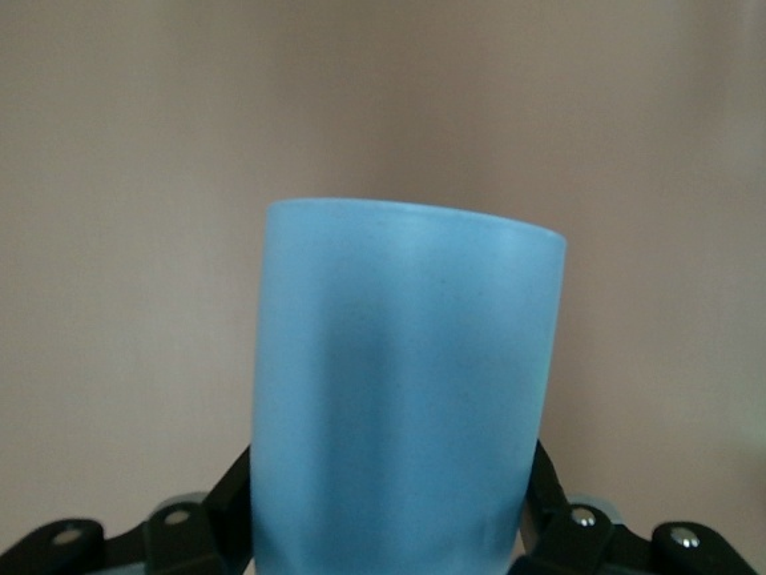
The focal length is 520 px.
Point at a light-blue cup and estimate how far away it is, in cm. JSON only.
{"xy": [406, 322], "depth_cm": 9.7}
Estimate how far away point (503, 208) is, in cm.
48.4
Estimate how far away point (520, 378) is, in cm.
10.9
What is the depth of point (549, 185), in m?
0.499
